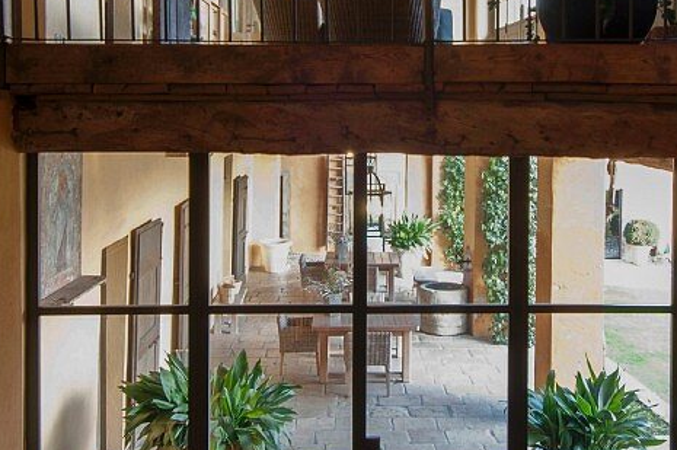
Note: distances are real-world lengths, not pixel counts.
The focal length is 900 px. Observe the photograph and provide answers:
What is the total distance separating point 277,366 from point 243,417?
0.35 m

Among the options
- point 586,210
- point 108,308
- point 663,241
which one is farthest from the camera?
point 663,241

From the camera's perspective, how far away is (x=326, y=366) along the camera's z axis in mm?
5486

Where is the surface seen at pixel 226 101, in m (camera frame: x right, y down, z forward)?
(-0.41, -0.46, 3.28)

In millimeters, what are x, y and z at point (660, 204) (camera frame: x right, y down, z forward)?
(6695, -439, 18507)

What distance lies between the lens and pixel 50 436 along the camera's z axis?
18.0 ft

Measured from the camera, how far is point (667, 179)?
18.5m

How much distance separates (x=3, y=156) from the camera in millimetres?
3338

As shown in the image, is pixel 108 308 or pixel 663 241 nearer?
pixel 108 308

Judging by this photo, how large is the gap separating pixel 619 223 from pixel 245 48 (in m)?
14.9

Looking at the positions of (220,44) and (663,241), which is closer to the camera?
(220,44)

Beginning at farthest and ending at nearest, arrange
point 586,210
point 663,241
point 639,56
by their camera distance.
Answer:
point 663,241 > point 586,210 > point 639,56

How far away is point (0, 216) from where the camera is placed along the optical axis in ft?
11.1

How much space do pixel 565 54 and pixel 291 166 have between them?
10.9 meters

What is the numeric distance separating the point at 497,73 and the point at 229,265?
7717mm

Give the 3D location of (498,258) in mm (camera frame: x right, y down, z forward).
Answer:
(1427, 282, 8027)

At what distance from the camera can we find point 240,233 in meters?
11.0

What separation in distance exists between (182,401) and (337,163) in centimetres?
877

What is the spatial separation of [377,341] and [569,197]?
2.17m

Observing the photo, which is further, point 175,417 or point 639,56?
point 175,417

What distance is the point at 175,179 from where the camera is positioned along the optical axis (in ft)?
28.8

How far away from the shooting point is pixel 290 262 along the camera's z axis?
7934 mm

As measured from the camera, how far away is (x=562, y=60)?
3.03 m
